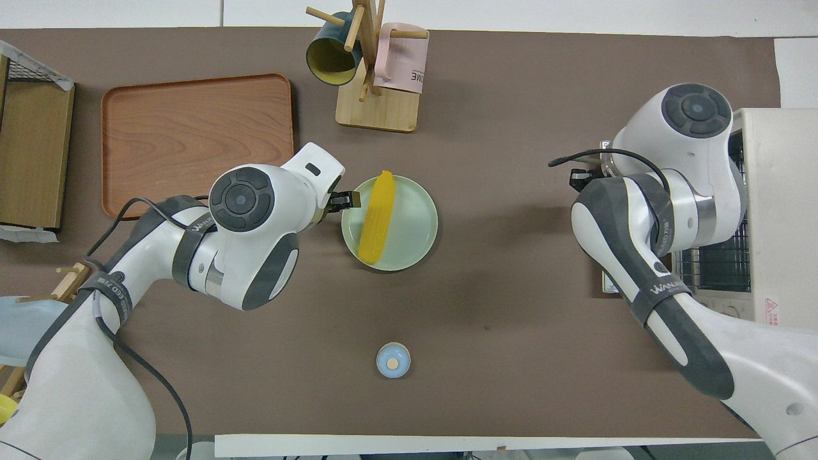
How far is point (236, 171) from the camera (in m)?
0.46
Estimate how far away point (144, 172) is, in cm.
85.3
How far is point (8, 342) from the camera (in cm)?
69.1
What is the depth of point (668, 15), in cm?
89.3
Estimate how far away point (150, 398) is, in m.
0.82
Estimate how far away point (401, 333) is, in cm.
83.9
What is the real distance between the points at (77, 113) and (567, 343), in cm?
106.9
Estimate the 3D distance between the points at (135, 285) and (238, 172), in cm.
16.7
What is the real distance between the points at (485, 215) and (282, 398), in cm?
52.0
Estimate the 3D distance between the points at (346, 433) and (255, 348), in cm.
23.3
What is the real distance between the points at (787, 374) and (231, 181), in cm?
52.3
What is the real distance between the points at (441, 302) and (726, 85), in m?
0.72
